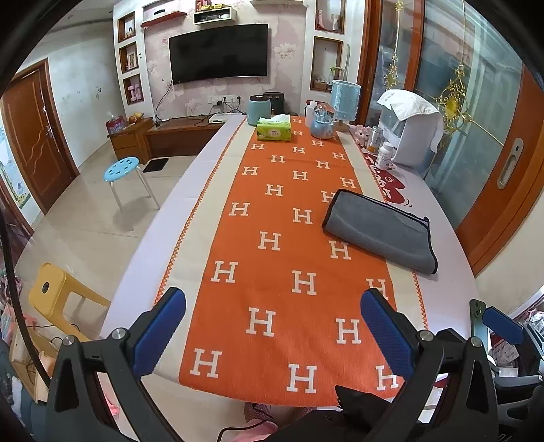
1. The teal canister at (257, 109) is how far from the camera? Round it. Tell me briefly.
Its depth is about 0.82 m.
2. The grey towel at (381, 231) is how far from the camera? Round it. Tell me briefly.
Its depth is about 0.45 m.
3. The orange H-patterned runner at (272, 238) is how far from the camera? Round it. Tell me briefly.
Its depth is about 0.45 m.
